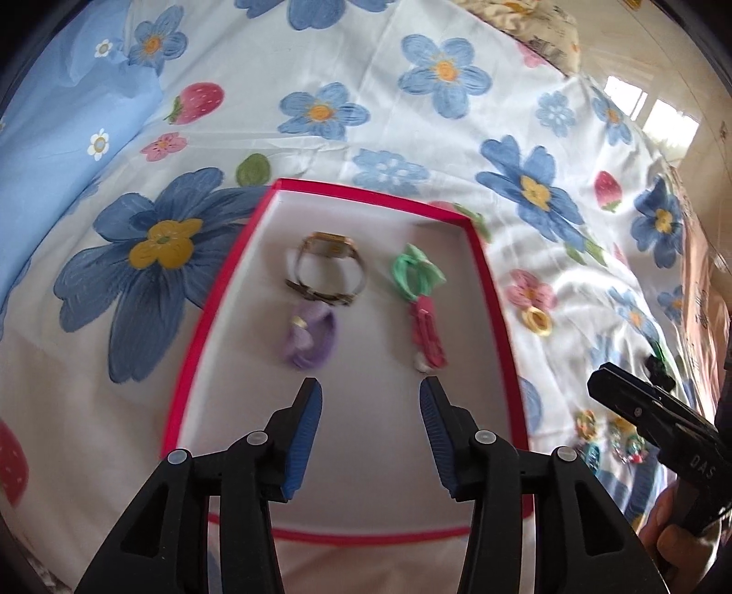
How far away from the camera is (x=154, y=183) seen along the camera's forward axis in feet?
0.86

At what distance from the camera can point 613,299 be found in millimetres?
361

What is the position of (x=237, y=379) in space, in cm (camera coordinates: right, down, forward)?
(-8.6, 4.2, 16.3)

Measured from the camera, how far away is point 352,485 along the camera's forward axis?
0.14 m

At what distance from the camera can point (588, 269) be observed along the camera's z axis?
1.215ft

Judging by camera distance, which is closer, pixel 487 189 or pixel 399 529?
pixel 399 529

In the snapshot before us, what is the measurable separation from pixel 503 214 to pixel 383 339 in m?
0.32

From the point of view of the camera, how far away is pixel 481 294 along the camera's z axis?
0.24 meters

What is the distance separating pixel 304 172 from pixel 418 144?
215 millimetres

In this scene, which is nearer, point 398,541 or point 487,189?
point 398,541

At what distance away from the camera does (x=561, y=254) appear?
1.212ft

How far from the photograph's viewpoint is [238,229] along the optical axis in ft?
0.76

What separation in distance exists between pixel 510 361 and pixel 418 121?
42.7cm

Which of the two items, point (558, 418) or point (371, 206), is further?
point (371, 206)

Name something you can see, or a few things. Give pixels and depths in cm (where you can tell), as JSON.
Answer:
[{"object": "shallow red-rimmed box", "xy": [492, 299], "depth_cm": 22.7}, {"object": "pink hair clip", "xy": [428, 336], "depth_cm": 20.6}, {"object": "purple clip", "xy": [311, 341], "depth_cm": 18.1}, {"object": "green bow tie", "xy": [414, 272]}, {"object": "gold watch", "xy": [332, 270], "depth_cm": 23.0}]

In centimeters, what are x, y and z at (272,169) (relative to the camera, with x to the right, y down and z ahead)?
(-13.0, -19.0, 32.2)

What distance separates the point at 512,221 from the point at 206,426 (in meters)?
0.45

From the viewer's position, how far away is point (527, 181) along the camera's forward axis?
1.510 ft
